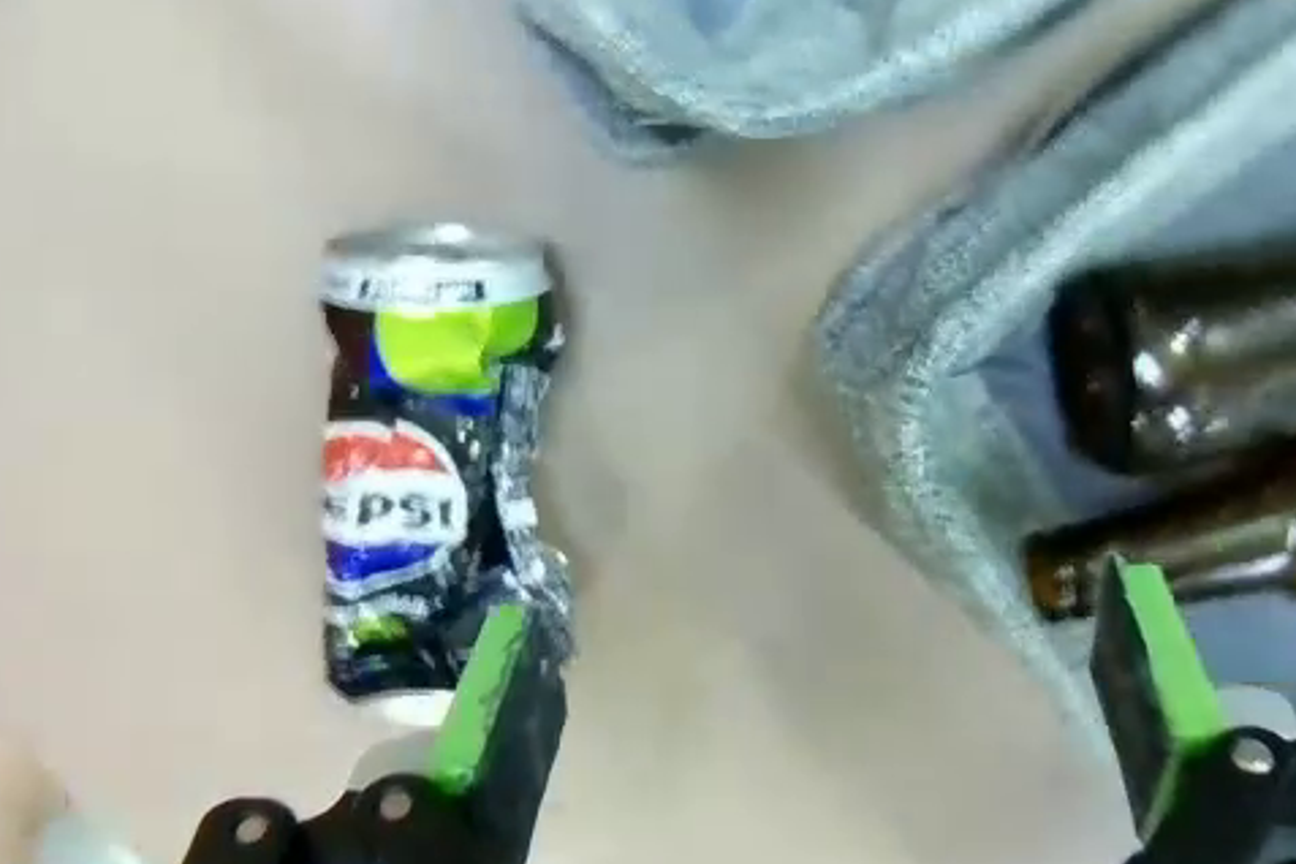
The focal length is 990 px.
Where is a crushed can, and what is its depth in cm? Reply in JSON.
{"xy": [430, 460], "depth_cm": 23.2}
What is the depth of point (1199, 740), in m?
0.089
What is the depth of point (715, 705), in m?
0.290
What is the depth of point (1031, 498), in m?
0.260
